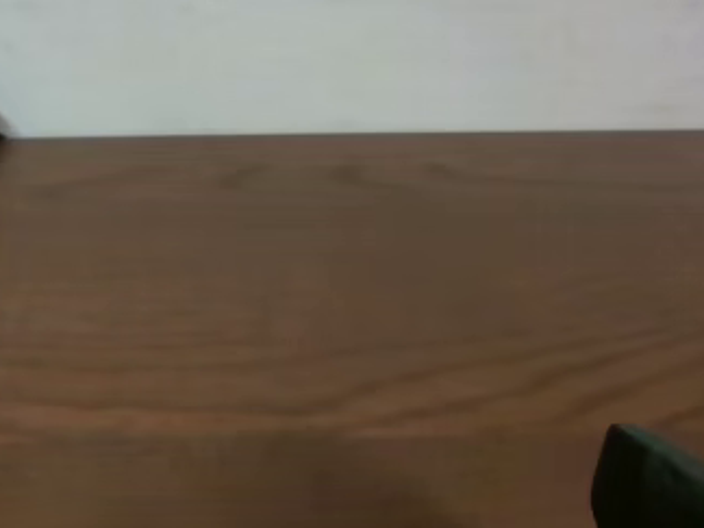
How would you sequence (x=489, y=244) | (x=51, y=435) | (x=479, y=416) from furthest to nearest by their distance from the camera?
1. (x=489, y=244)
2. (x=479, y=416)
3. (x=51, y=435)

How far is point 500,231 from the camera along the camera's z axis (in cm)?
48.3

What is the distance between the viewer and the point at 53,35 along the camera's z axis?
0.523m

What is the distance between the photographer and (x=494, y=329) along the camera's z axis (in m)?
0.395

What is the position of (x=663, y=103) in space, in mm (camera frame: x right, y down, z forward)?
(258, -136, 639)

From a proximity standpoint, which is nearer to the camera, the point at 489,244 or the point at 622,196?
the point at 489,244

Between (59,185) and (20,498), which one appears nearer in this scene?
(20,498)

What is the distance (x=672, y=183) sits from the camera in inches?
21.99

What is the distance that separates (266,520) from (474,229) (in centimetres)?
26.4

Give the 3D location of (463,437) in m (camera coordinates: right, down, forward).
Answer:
(0.048, 0.077, 0.328)

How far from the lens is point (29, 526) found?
26.3 cm

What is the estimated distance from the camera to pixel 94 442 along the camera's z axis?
302mm

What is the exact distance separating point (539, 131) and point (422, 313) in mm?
296

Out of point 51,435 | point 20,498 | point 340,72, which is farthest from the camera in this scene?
point 340,72

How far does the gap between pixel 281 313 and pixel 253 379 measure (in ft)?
0.178

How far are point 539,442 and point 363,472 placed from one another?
0.081 metres

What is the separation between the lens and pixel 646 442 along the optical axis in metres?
0.093

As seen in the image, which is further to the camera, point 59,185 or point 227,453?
point 59,185

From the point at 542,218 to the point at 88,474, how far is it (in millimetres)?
341

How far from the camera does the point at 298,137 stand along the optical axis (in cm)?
59.2

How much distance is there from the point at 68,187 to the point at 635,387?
1.256 feet

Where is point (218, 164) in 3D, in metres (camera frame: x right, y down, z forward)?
(-0.106, -0.078, 0.543)

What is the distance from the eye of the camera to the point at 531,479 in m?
0.312
